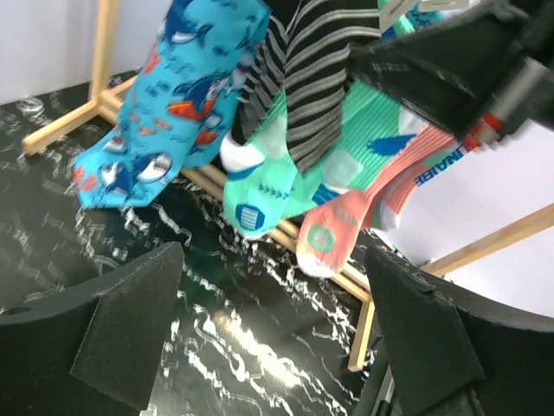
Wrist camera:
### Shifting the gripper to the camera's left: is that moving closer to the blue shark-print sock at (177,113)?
yes

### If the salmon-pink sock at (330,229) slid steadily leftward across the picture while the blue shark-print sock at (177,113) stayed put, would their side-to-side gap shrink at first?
yes

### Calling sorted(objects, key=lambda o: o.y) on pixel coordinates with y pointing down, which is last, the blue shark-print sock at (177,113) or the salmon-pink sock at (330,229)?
the salmon-pink sock

